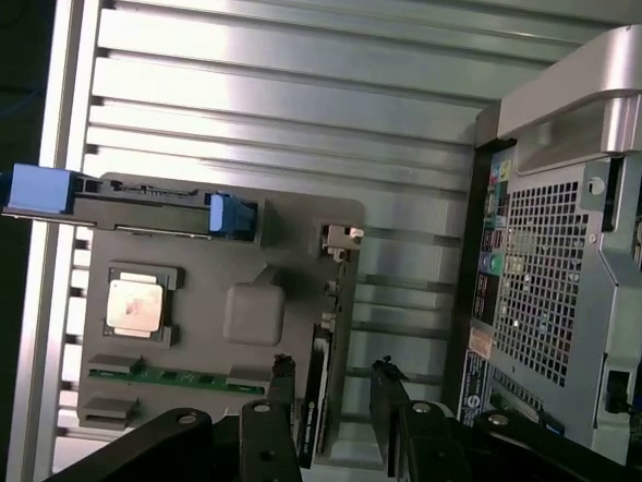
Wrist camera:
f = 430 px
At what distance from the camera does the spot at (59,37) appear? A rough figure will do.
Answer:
approx. 35 cm
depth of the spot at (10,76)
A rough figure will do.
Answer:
approx. 114 cm
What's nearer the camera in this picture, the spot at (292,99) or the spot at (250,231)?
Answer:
the spot at (250,231)
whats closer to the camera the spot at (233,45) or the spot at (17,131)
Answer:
the spot at (233,45)
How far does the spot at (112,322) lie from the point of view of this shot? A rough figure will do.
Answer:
approx. 33 cm
